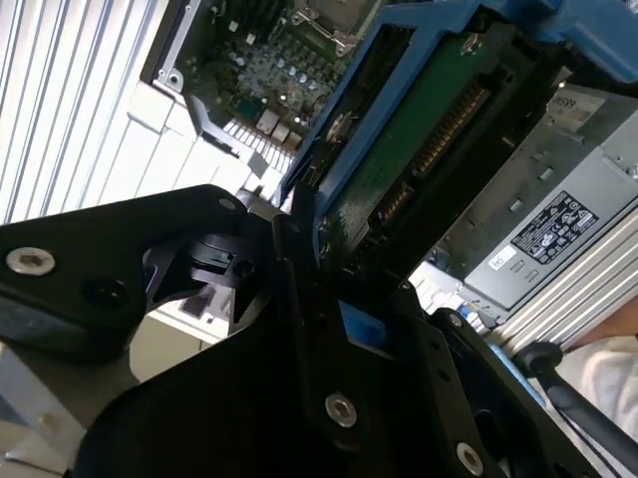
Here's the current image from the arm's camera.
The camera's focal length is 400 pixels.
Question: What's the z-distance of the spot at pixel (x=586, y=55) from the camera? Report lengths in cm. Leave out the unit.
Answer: 8.3

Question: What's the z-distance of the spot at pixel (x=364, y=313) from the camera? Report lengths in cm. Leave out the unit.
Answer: 11.4

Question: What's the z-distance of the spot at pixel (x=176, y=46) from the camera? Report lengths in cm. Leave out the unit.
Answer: 29.9

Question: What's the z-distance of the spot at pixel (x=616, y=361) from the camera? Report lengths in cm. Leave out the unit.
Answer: 75.5

